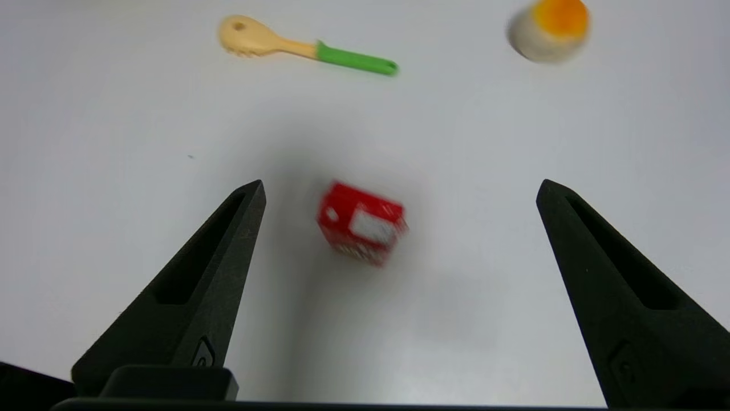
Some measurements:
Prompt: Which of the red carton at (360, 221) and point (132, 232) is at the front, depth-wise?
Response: red carton at (360, 221)

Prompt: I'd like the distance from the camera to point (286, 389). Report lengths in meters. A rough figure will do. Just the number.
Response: 0.28

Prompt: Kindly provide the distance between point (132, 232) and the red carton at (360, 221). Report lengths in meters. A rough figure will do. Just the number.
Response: 0.21

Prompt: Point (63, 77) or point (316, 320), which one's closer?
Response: point (316, 320)

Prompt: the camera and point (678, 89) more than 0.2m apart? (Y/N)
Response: Y.

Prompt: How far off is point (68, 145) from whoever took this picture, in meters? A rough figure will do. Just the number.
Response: 0.34

